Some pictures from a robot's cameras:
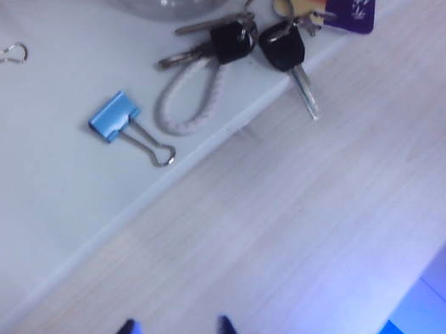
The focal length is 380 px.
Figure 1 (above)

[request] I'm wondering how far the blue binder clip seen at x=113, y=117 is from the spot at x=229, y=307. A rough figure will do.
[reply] 14 centimeters
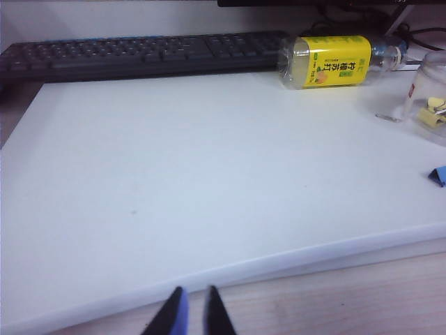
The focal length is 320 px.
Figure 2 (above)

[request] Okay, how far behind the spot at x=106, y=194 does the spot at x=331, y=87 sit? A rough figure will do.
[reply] 18 centimeters
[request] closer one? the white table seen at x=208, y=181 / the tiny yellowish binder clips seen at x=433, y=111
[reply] The white table
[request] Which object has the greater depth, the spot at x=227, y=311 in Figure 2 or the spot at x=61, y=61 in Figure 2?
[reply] The spot at x=61, y=61 in Figure 2
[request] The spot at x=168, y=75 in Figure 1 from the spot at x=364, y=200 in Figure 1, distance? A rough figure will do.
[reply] 17 centimeters
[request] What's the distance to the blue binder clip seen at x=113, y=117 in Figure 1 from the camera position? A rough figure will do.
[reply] 21 centimeters
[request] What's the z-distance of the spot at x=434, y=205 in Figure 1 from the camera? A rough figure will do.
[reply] 29 centimeters
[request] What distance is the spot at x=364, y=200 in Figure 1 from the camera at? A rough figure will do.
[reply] 29 centimeters
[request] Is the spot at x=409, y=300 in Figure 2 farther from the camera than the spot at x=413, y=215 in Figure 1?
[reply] No
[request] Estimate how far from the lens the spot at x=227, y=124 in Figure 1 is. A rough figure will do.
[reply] 23 centimeters
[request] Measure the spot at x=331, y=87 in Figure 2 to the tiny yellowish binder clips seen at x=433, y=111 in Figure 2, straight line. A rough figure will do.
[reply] 13 centimeters
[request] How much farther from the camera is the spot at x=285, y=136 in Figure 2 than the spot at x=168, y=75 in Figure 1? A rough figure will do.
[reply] 9 centimeters
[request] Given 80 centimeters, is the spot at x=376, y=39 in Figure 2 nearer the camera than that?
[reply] Yes
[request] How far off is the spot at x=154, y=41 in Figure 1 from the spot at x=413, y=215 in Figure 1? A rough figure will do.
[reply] 22 centimeters
